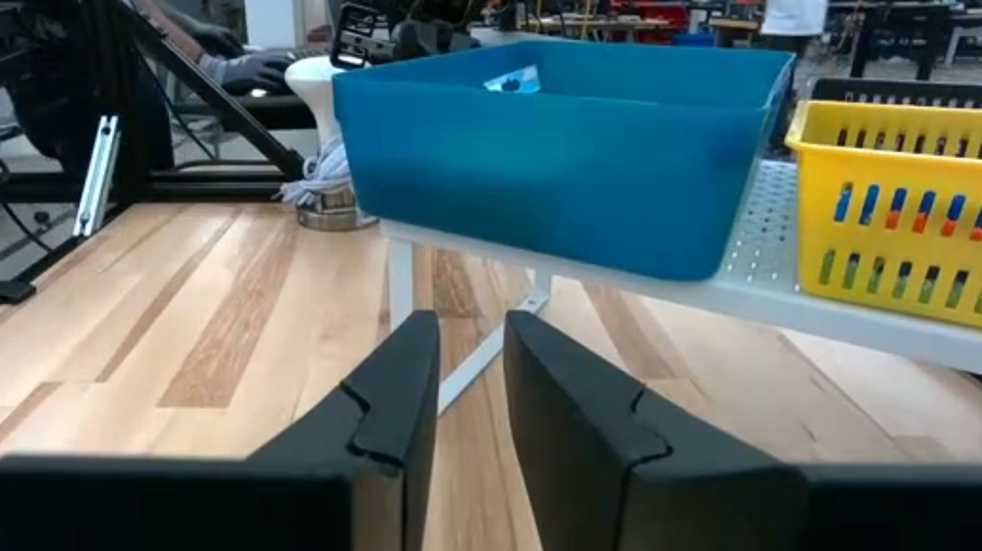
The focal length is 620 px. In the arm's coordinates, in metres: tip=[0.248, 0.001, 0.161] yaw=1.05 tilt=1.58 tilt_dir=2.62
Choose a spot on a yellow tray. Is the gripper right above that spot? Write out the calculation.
Yellow tray: pixel (899, 160)
Spot straight below the gripper: below the picture
Error right in the picture ≈ 0.141 m
Error up in the picture ≈ 0.090 m
Picture right, in the arm's axes = (cos(yaw), sin(yaw)) = (cos(1.05), sin(1.05)) = (0.498, 0.867)
Picture up, in the arm's axes = (-sin(yaw), cos(yaw)) = (-0.867, 0.498)
Move = error right × picture right + error up × picture up = 0.141 × (0.498, 0.867) + 0.090 × (-0.867, 0.498) = (-0.008, 0.167) m
Goal = tip + move = (0.248, 0.001) + (-0.008, 0.167) = (0.240, 0.168) m
Distance to move = √((-0.008)² + 0.167²) = 0.167 m
Lined up (within 0.02 m)? 0.167 ≥ 0.02, so no
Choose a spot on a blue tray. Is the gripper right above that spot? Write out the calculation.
Blue tray: pixel (591, 170)
Spot straight below the gripper: below the picture
Error right in the picture ≈ 0.058 m
Error up in the picture ≈ 0.132 m
Picture right, in the arm's axes = (cos(yaw), sin(yaw)) = (cos(1.05), sin(1.05)) = (0.498, 0.867)
Picture up, in the arm's axes = (-sin(yaw), cos(yaw)) = (-0.867, 0.498)
Move = error right × picture right + error up × picture up = 0.058 × (0.498, 0.867) + 0.132 × (-0.867, 0.498) = (-0.086, 0.116) m
Goal = tip + move = (0.248, 0.001) + (-0.086, 0.116) = (0.162, 0.117) m
Distance to move = √((-0.086)² + 0.116²) = 0.144 m
Lined up (within 0.02 m)? 0.144 ≥ 0.02, so no
